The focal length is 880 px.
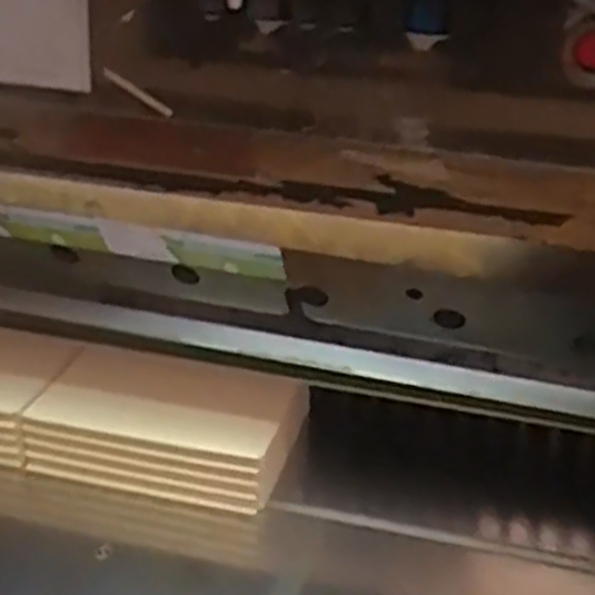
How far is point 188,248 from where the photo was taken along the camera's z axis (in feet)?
2.020

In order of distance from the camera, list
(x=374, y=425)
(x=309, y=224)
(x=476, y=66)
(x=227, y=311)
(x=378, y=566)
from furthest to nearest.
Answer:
(x=374, y=425) → (x=378, y=566) → (x=227, y=311) → (x=309, y=224) → (x=476, y=66)

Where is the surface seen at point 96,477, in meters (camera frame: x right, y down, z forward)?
(-0.171, 0.153, 0.769)

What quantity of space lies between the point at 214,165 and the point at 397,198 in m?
0.104

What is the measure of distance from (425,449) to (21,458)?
1.212 ft

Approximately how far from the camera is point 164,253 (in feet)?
2.058

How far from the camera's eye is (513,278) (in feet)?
1.789

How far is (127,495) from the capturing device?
30.24 inches

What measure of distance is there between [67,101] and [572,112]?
25.1cm

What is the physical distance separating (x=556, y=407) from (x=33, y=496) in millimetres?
460

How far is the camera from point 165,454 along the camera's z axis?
2.437 feet

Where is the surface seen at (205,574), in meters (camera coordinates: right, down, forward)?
(-0.078, 0.236, 0.771)

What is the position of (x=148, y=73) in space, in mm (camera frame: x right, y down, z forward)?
(-75, -113, 440)

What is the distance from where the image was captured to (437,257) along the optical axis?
1.810 ft

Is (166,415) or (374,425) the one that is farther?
(374,425)

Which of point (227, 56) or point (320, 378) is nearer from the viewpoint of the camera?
point (227, 56)

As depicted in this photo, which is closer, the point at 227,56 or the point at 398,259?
the point at 227,56

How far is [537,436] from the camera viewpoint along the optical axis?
0.826 meters

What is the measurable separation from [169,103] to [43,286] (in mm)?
317

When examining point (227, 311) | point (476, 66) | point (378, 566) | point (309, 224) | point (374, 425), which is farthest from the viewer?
point (374, 425)

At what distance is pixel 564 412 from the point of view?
0.657 meters

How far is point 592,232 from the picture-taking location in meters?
0.455

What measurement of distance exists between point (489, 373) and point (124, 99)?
351 millimetres
